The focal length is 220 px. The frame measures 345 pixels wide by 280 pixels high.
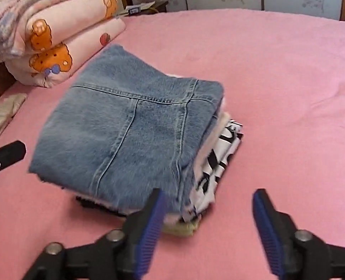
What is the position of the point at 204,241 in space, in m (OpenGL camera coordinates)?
(0.048, -0.168, -0.331)

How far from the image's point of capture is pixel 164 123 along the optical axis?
33.1cm

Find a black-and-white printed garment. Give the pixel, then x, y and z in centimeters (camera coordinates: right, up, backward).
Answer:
(221,155), at (8.6, -2.7, -37.5)

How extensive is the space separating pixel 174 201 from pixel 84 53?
97.7 centimetres

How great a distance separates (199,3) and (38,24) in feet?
4.959

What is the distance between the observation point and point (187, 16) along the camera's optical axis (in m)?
1.117

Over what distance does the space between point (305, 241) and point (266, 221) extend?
0.072 ft

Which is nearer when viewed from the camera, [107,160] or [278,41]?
[107,160]

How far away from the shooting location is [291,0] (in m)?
1.327

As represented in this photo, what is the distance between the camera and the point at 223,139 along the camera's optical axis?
1.284 feet

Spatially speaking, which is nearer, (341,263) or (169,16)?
(341,263)

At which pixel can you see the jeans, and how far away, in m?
(129,137), 0.333 m

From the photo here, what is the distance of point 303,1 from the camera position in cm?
128.0

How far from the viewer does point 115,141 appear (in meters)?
0.331

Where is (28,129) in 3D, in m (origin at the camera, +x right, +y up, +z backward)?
(-0.555, 0.034, -0.701)

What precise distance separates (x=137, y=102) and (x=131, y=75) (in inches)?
3.03

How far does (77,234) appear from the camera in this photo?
393 millimetres

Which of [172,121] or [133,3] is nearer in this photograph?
[172,121]

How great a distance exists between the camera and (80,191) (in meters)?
0.284
